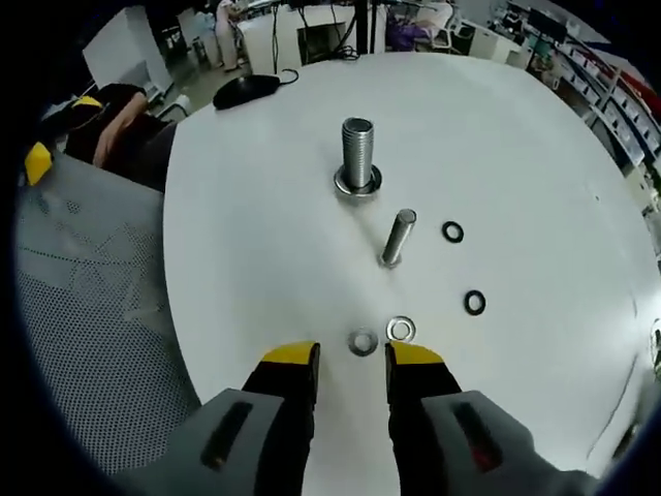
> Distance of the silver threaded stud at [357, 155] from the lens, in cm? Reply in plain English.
The silver threaded stud at [357, 155] has a depth from the camera of 12.6 cm.
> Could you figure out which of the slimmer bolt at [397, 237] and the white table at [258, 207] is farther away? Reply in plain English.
In this photo, of the slimmer bolt at [397, 237] and the white table at [258, 207], the more distant one is the white table.
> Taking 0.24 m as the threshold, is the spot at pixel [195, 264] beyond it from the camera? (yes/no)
no
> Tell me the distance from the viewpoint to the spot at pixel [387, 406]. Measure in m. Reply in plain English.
The spot at pixel [387, 406] sits 0.112 m from the camera.
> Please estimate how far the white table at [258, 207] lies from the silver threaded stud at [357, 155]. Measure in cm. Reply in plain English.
The Euclidean distance from the white table at [258, 207] to the silver threaded stud at [357, 155] measures 9.6 cm.
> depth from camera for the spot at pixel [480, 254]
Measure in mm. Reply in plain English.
The spot at pixel [480, 254] appears at a camera distance of 148 mm.
